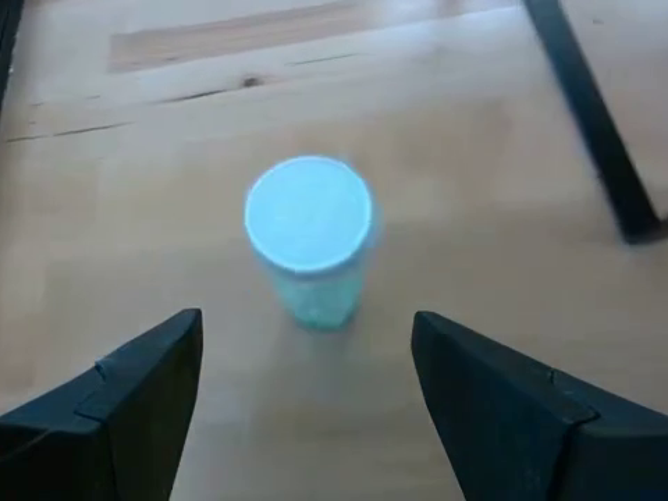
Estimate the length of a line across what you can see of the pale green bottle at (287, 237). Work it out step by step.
Actual size ≈ 2.6 cm
Endpoints: (246, 230), (365, 250)
Apparent size = √((365 - 246)² + (250 - 230)²) = 121 px
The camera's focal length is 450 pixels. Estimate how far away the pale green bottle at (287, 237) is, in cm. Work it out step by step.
Depth = focal length × actual size / apparent size = 450 × 2.6 / 121 = 9.7 cm
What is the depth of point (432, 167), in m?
0.17
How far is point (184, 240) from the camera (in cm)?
17.4
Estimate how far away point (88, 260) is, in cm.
17.6
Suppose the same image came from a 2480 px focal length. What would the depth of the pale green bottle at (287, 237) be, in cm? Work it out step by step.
Depth = focal length × actual size / apparent size = 2480 × 2.6 / 121 = 53.3 cm
